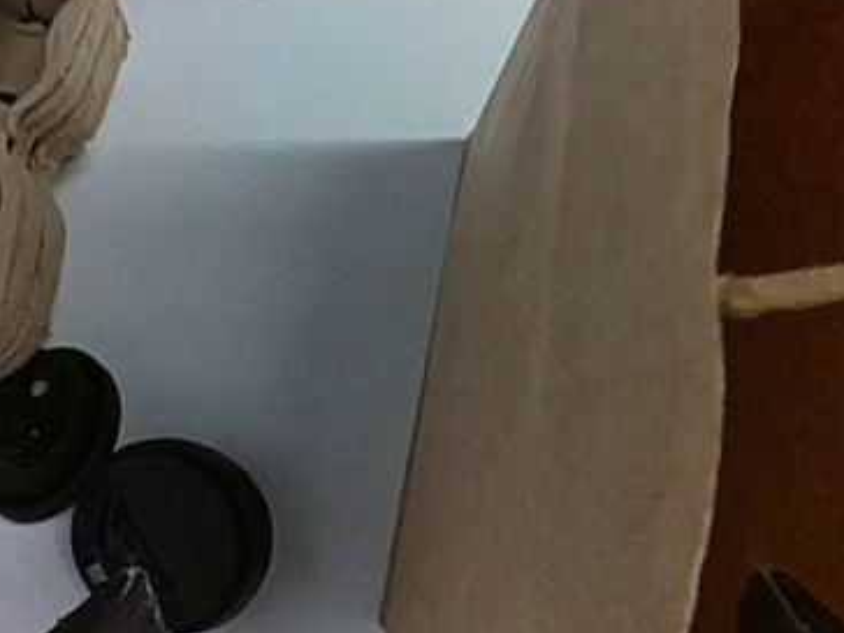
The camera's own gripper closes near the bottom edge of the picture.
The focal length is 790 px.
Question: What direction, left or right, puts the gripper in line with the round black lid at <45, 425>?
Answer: left

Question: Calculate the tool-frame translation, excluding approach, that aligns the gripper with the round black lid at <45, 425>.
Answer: left 0.185 m, down 0.130 m

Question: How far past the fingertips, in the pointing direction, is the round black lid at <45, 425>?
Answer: 0.179 m

